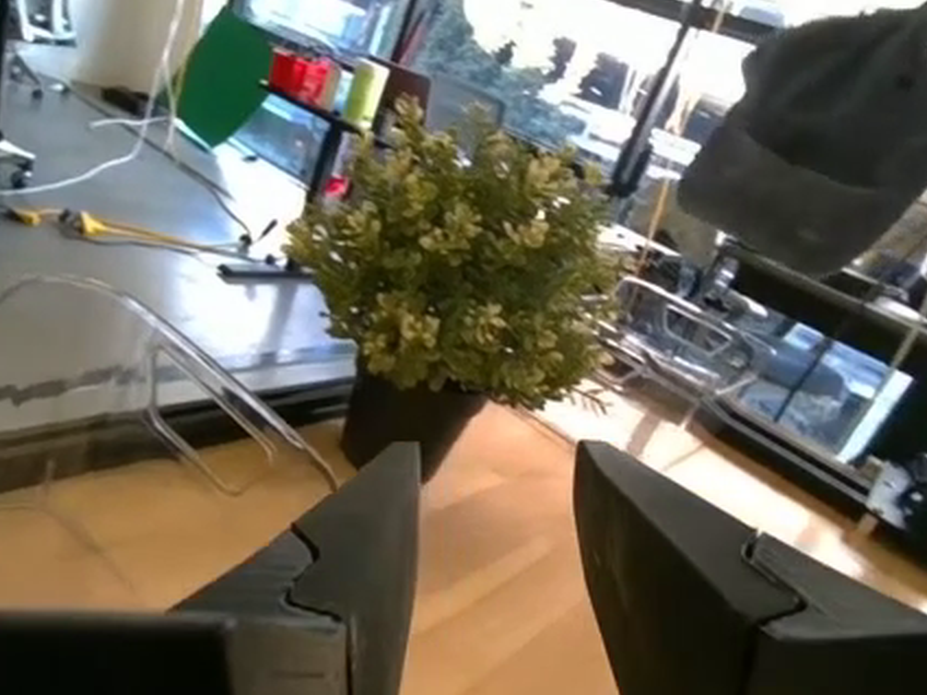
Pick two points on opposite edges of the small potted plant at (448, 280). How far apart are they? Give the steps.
True span ≈ 14.1 cm
Endpoints: (328, 313), (596, 240)
Apparent span = sqrt((596 - 328)^2 + (313 - 240)^2) = 278 px
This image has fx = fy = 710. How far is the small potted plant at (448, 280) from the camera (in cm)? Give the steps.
Distance = focal length * true span / apparent span = 710 * 14.1 / 278 = 36.0 cm
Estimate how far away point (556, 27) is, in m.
3.339
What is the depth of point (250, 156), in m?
4.064
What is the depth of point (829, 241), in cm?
53.7
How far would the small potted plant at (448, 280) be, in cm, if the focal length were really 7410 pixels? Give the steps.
Distance = focal length * true span / apparent span = 7410 * 14.1 / 278 = 375.8 cm
